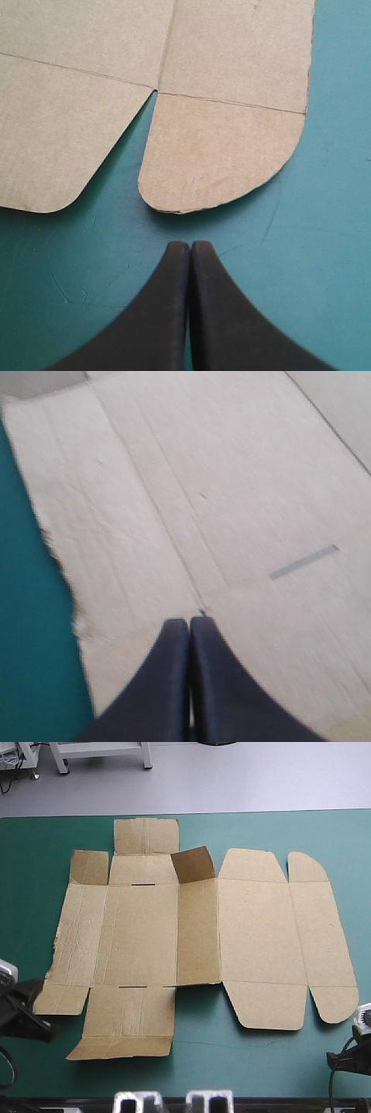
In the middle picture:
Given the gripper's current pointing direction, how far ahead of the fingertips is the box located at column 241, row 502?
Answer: About 26.1 centimeters along the axis.
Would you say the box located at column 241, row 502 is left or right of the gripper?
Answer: Easy: right.
